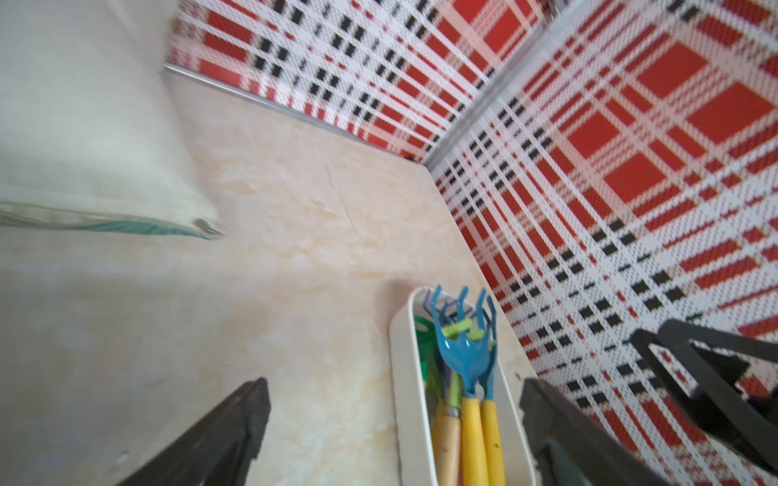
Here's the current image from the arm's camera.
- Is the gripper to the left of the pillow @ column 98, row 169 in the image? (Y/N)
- N
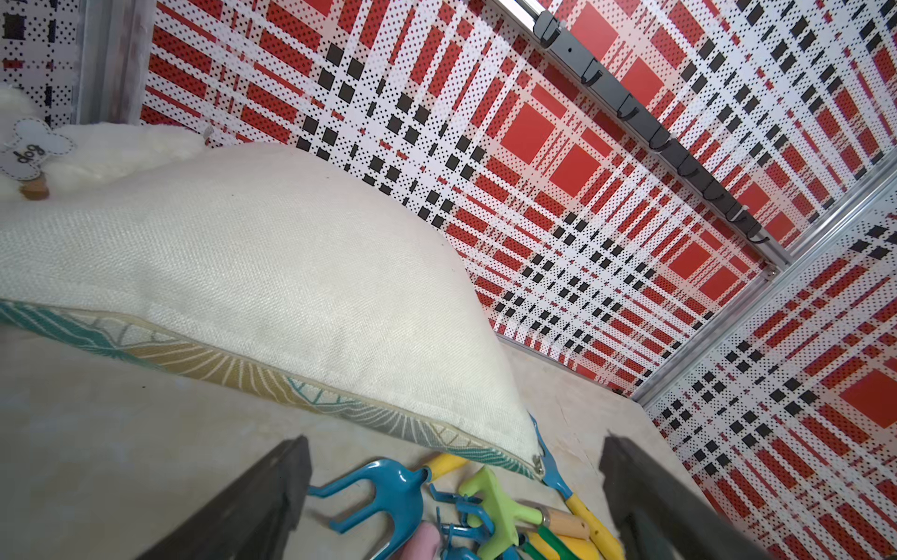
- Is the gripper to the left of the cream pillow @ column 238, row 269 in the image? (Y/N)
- N
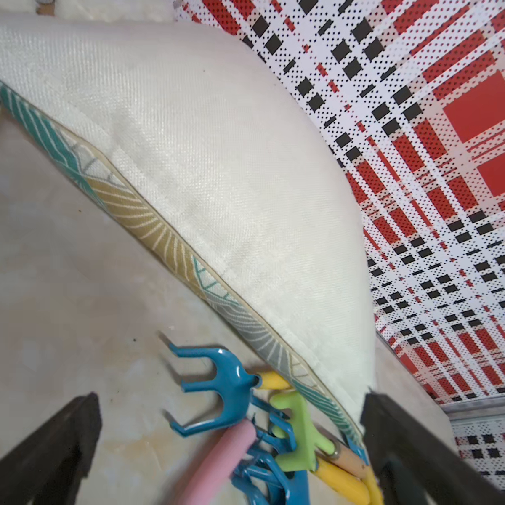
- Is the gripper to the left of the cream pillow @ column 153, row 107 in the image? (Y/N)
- N
